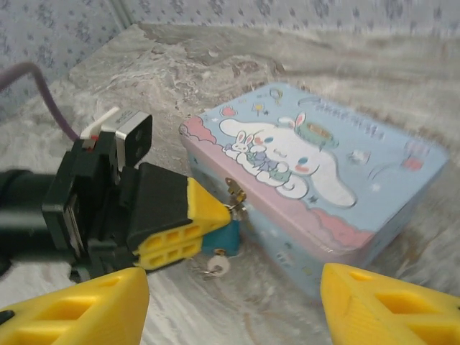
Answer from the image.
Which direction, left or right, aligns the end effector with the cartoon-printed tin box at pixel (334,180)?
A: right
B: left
A

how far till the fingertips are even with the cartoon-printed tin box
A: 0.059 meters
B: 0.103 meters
B

